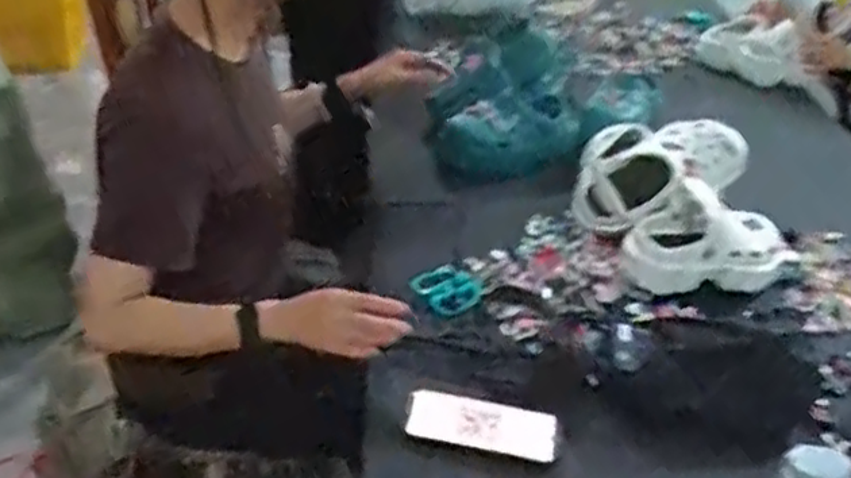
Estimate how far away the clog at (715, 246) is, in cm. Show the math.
Edges: (619, 256), (799, 256)
True size ≈ 25.0 cm
Apparent size = 799 − 619 = 180 px
Focal length ≈ 860 px
Depth = focal length × true size / apparent size = 860 × 25.0 / 180 = 119.4 cm
